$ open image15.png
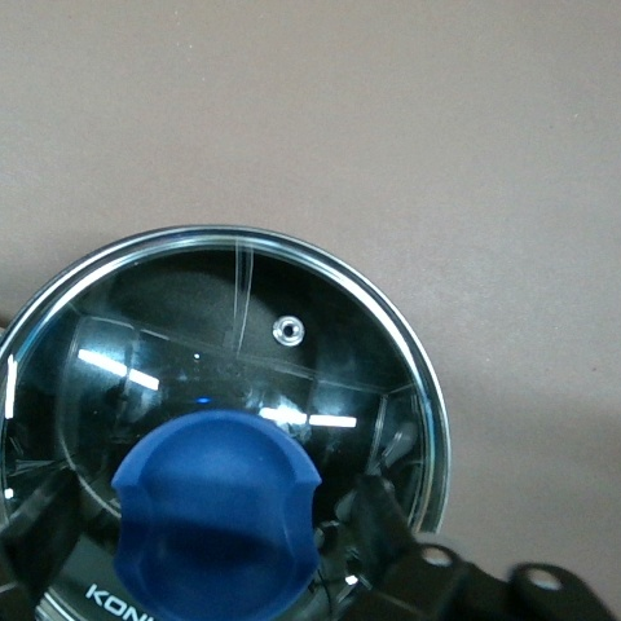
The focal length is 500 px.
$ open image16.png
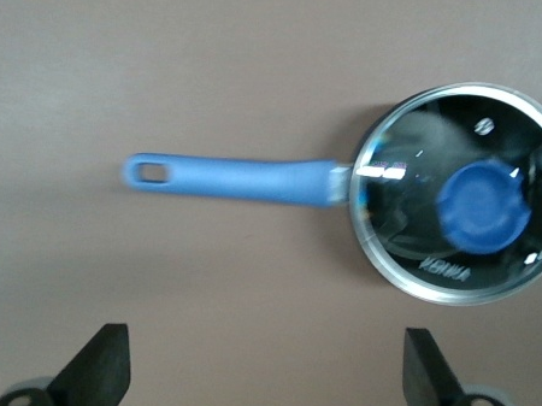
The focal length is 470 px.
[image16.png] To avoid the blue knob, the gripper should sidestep left.
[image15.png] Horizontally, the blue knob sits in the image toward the left.
